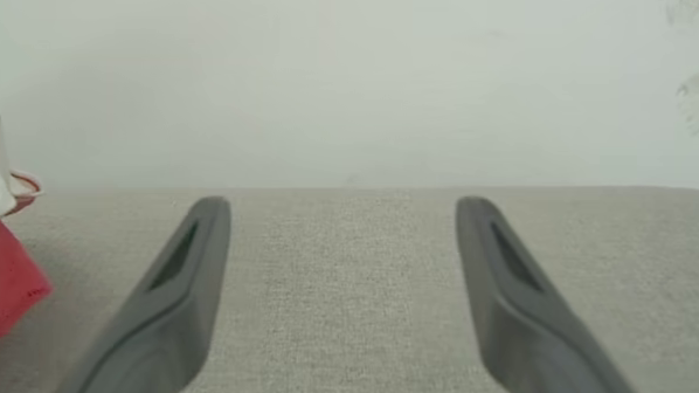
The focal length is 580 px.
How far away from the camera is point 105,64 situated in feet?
1.866

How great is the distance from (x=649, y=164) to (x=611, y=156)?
0.142ft

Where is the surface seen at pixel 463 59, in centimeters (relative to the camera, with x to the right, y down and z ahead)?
(11.2, -13.6, 56.5)

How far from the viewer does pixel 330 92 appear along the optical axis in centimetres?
58.1

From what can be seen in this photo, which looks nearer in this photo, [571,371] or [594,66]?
[571,371]

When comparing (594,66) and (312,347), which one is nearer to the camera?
(312,347)

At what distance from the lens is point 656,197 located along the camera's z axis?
43.0 cm

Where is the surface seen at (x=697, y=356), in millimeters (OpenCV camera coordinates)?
(163, 75, 270)

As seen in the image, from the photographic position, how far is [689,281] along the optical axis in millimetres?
322

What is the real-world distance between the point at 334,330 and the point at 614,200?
247mm

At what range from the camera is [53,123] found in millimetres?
598

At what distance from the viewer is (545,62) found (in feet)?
1.855

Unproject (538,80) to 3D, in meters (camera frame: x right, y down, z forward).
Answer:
(0.188, -0.117, 0.573)

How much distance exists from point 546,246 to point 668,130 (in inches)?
13.40

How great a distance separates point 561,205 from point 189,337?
0.362 meters

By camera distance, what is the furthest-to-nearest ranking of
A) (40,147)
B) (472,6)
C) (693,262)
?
1. (40,147)
2. (472,6)
3. (693,262)

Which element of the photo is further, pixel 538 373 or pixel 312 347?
pixel 312 347

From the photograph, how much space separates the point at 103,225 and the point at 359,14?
31.1 cm

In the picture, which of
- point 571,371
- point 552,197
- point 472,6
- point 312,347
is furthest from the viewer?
point 472,6

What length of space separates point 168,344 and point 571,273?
0.938 feet

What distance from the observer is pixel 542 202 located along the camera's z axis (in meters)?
0.408

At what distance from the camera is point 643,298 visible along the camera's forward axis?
30.6 cm

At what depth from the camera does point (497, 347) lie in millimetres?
85
